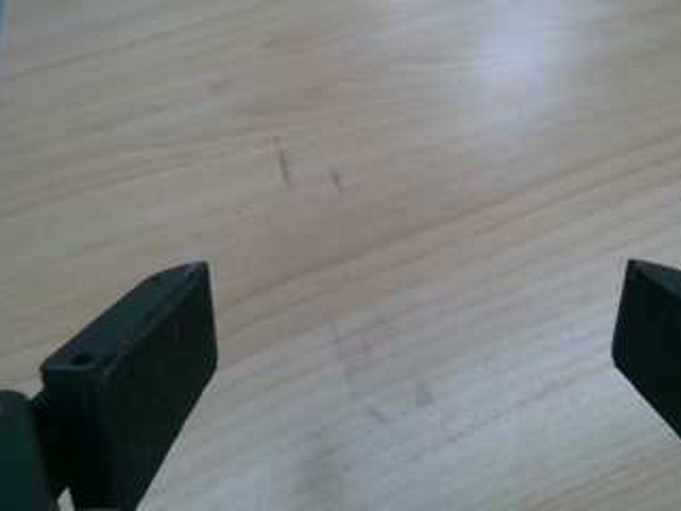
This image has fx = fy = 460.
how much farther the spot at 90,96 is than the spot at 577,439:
13 cm.
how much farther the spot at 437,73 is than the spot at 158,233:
3 cm.
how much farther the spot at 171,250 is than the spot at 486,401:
5 cm.
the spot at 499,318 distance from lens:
16 cm.
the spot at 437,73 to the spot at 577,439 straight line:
18 cm.
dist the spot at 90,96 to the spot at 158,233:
12 cm.
